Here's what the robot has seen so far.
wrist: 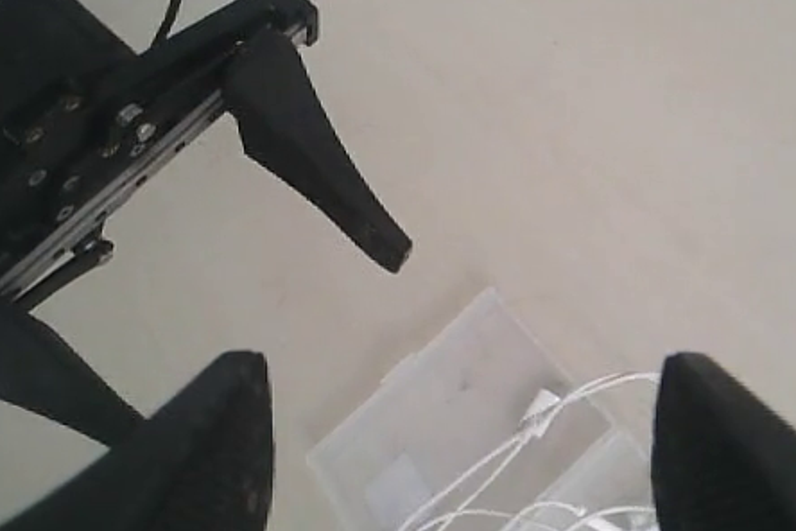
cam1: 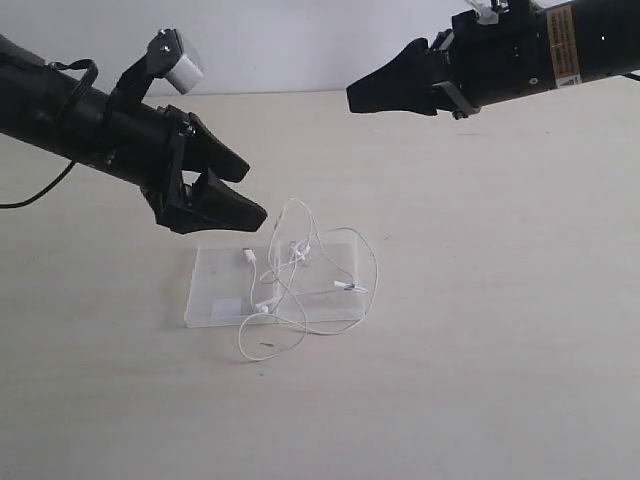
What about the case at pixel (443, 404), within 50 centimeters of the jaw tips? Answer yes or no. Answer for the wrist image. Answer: Yes
